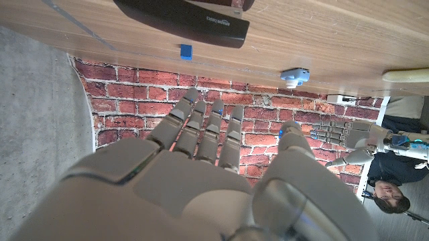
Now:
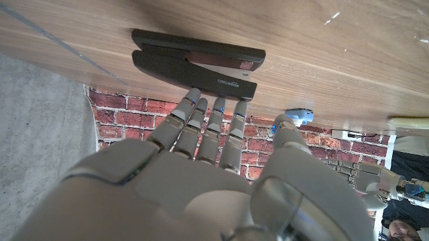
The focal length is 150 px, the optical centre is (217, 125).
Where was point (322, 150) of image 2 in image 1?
[317, 115]
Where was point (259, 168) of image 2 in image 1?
[255, 135]
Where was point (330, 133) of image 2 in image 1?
[325, 98]
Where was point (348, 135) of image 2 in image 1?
[343, 99]
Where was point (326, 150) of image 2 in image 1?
[320, 115]
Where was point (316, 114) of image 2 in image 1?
[312, 74]
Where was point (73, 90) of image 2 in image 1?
[56, 59]
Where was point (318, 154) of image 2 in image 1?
[313, 119]
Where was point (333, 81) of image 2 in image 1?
[331, 23]
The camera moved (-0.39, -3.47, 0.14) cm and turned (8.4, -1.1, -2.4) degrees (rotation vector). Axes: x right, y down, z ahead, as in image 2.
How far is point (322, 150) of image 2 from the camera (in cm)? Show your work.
Same point in image 1: (317, 115)
Lens distortion: small
With the camera's turn undone = (317, 115) rotated by (-8.4, 1.1, 2.4) degrees = (321, 141)
Parallax in y = 141 - 150 = -9 px, too small to triangulate
Depth by eye ≈ 90.6 cm
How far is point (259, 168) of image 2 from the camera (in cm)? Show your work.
Same point in image 1: (255, 135)
Lens distortion: small
With the camera's turn undone = (255, 135) rotated by (-8.4, 1.1, 2.4) degrees = (258, 159)
Parallax in y = 159 - 168 = -9 px, too small to triangulate
Depth by eye ≈ 80.0 cm
